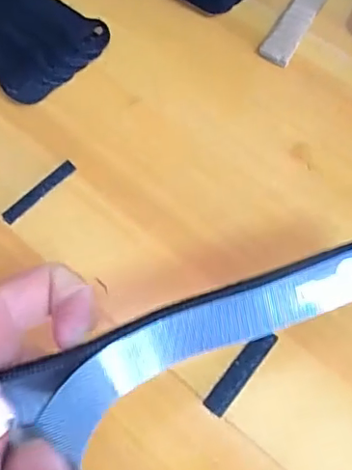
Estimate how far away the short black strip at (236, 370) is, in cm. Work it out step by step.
Endpoints: (272, 334), (212, 414)
Actual size ≈ 4.8 cm
Size in the image = √((272 − 212)² + (414 − 334)²) = 100 px
Focal length ≈ 540 px
Depth = focal length × actual size ÷ size in the image = 540 × 4.8 ÷ 100 = 25.9 cm
